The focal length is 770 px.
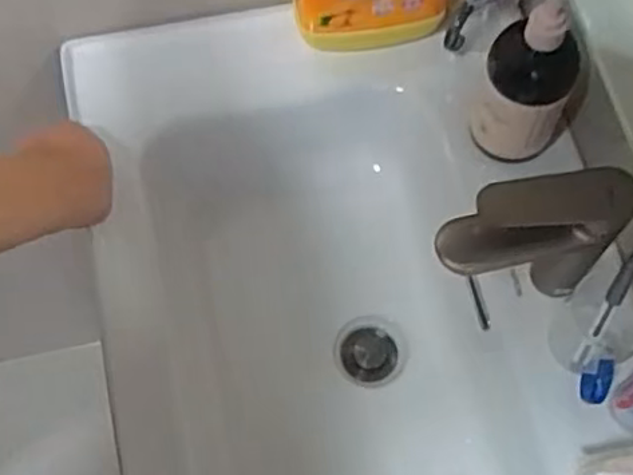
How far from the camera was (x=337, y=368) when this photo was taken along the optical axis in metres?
0.80

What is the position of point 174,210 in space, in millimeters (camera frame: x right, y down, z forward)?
(-148, -27, 812)

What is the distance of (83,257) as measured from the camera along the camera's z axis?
0.81 m

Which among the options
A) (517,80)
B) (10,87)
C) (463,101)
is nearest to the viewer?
(517,80)

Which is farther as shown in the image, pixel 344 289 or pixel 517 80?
pixel 344 289

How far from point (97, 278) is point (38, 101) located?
0.24m

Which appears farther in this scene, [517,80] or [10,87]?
[10,87]

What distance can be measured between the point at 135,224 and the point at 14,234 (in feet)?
0.85

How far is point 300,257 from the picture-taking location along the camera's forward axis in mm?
823

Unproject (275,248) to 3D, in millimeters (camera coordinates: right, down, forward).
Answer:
(-44, 13, 825)

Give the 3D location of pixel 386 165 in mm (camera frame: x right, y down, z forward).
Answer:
(73, -75, 819)

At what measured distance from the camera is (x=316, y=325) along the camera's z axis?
0.81 m

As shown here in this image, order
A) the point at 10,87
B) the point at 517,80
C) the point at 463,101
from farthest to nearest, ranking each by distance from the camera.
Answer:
1. the point at 10,87
2. the point at 463,101
3. the point at 517,80

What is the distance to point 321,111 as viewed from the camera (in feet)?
2.67

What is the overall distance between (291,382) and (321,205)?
0.19 meters

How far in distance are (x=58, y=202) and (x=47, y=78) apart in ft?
1.16

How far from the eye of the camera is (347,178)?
32.43 inches

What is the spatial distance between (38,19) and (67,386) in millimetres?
1023

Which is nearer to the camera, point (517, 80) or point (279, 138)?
point (517, 80)

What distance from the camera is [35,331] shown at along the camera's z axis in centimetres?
81.3

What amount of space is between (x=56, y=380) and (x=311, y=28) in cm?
117.3

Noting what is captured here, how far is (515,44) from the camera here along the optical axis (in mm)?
652

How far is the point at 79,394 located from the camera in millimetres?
1680
